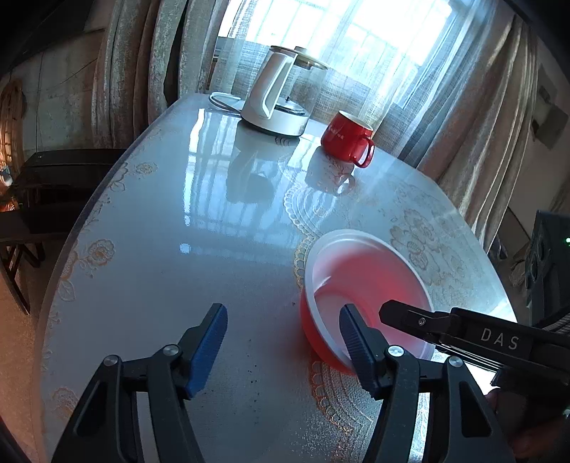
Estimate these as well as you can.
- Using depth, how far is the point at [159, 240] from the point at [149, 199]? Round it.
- Approximately 5 cm.
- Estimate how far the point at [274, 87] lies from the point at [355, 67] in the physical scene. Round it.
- Approximately 67 cm.
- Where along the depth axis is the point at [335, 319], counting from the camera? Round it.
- Approximately 17 cm.
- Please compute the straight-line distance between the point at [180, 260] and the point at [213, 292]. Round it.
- Approximately 4 cm.
